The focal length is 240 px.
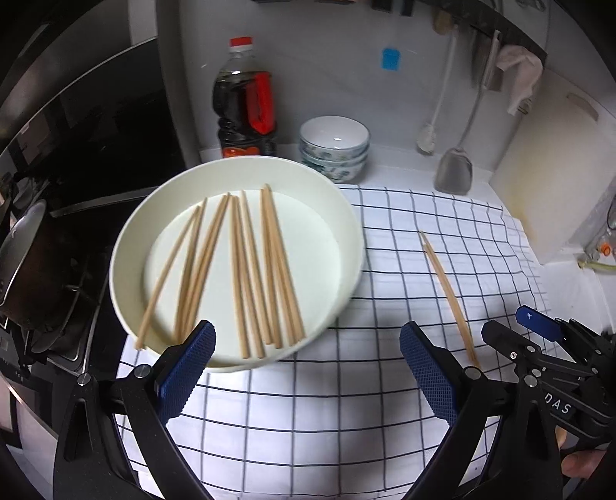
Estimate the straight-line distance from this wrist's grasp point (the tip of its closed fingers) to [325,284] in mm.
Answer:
133

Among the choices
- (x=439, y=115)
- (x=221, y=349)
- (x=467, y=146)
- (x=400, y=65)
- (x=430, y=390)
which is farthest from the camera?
(x=467, y=146)

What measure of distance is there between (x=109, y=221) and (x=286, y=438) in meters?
0.477

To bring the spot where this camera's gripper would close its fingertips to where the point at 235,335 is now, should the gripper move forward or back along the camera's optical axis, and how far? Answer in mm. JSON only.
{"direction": "forward", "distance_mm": 90}

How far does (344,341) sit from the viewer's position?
0.807ft

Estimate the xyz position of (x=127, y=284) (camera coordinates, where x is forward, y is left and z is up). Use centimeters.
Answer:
(21.3, 20.9, -3.2)

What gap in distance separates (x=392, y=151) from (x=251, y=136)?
0.952 ft

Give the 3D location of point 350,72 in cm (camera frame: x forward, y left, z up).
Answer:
(31.0, -7.2, 31.7)

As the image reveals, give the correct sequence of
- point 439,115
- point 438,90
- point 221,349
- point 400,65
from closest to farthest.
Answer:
point 221,349 → point 400,65 → point 438,90 → point 439,115

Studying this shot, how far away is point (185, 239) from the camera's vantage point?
0.288 meters

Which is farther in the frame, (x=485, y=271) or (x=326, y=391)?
(x=485, y=271)

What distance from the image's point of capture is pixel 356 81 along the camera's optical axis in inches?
12.72

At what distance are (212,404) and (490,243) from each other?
1.637 ft

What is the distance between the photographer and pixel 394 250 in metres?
0.323

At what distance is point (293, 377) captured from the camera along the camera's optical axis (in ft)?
0.721

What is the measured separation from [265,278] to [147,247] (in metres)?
0.175

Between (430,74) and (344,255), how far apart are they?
380 millimetres

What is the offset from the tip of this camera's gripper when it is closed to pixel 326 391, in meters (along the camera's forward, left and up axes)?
(0.082, -0.019, -0.102)

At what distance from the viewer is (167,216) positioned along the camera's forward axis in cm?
29.5

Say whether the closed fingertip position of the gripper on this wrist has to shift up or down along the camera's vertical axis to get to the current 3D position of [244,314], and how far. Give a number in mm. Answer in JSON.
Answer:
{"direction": "down", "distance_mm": 25}

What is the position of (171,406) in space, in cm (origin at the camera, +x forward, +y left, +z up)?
(6.1, 4.8, -5.3)

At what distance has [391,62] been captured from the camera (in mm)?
243

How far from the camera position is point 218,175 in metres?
0.317

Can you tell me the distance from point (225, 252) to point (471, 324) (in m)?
0.339

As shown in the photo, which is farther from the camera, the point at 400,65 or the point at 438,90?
the point at 438,90

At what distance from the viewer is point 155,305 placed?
9.05 inches

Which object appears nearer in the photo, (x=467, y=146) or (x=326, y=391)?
(x=326, y=391)
